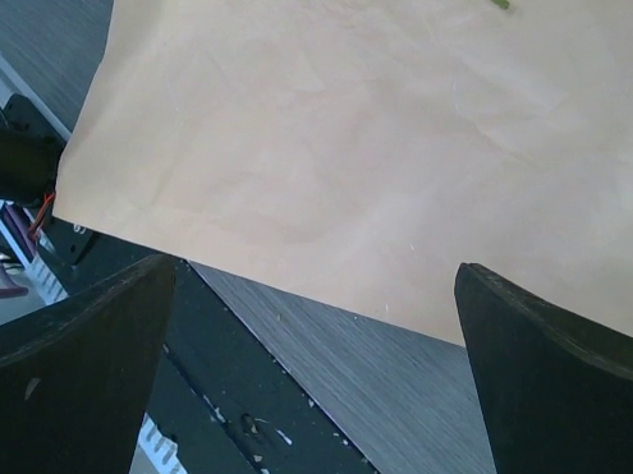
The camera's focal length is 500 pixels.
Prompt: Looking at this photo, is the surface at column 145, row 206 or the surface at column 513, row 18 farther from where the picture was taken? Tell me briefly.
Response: the surface at column 145, row 206

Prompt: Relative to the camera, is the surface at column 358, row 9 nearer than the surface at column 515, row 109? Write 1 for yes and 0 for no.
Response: 0

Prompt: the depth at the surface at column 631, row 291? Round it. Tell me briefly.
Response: Its depth is about 0.24m.

